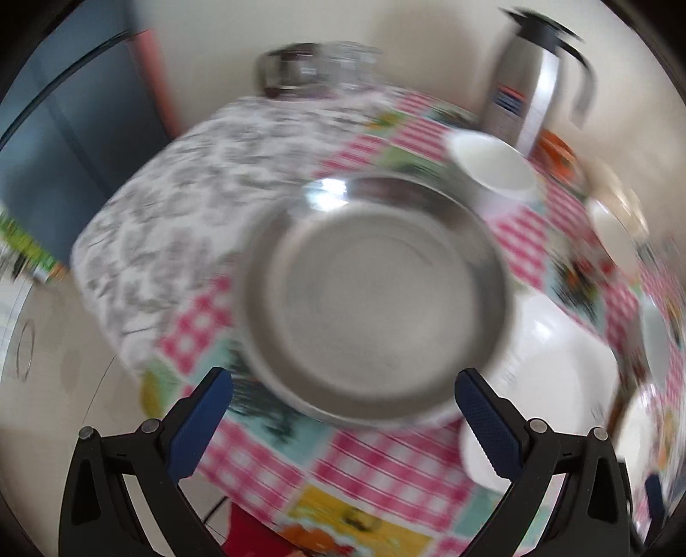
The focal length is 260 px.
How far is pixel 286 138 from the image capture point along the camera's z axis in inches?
13.25

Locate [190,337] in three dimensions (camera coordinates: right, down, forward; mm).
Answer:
(-132, 37, 201)

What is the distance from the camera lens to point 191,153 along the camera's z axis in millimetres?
342

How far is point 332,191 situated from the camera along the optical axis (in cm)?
24.7

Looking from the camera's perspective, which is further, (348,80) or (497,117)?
(348,80)

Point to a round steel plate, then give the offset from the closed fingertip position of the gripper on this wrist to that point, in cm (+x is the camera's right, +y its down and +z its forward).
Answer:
(377,300), offset (3.1, -3.0, 9.0)

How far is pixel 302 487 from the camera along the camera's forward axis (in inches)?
6.02

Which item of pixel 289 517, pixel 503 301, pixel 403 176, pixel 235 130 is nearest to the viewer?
pixel 289 517

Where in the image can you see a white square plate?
(566, 369)

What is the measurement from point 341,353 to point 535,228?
282 millimetres

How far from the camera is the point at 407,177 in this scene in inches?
9.57

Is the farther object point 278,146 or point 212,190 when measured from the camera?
point 278,146

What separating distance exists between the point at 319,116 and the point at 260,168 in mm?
161

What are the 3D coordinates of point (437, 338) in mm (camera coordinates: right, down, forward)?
(78, 35, 205)

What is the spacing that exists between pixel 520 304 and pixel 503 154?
194 millimetres

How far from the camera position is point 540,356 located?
0.185m

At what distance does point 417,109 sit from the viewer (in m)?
0.380

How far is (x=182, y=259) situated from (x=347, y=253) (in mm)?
178

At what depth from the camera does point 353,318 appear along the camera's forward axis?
21.4cm
